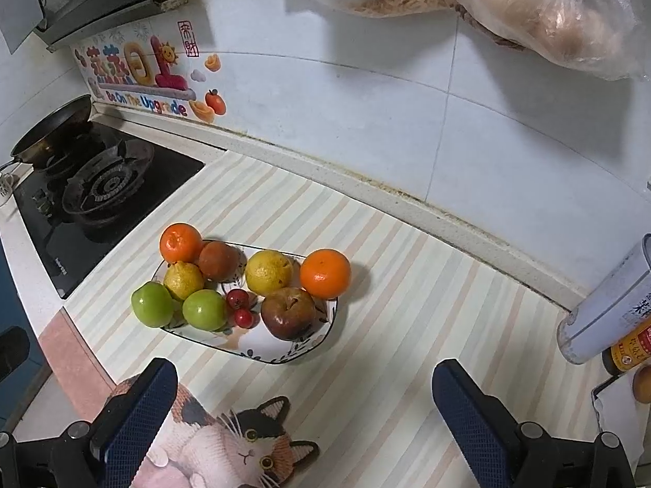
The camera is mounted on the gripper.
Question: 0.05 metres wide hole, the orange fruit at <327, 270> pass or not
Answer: No.

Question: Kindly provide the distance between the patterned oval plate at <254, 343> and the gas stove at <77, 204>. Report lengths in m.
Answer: 0.535 metres.

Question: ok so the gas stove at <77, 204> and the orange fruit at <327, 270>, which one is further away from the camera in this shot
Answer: The gas stove.

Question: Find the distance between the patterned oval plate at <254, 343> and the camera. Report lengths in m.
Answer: 0.399 metres.

